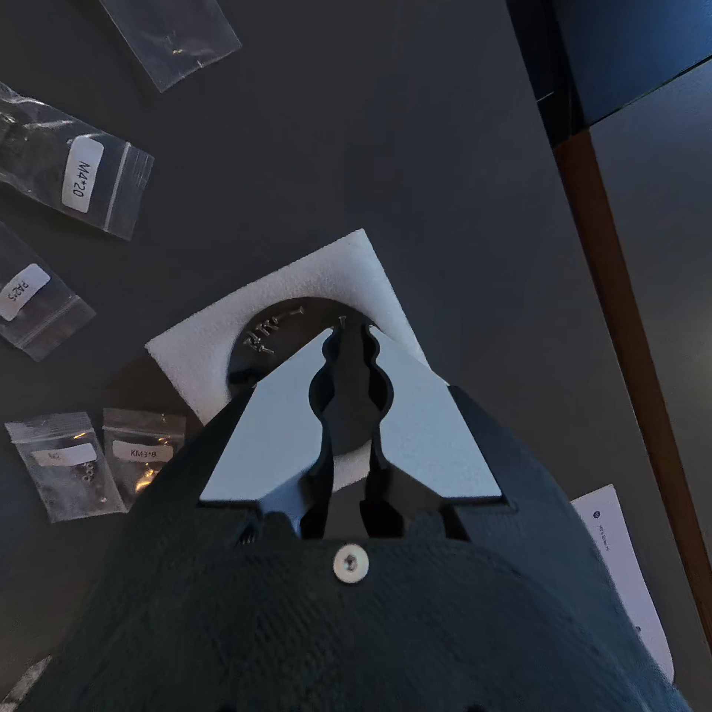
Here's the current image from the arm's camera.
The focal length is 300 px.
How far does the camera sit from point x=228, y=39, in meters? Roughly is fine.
0.13m.
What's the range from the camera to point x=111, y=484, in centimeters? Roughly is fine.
17cm.
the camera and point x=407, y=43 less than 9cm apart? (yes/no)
no
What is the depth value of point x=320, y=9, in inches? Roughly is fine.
I'd estimate 5in.
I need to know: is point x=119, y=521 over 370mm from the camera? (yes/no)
no
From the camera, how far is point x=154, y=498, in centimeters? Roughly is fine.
Roughly 6cm.
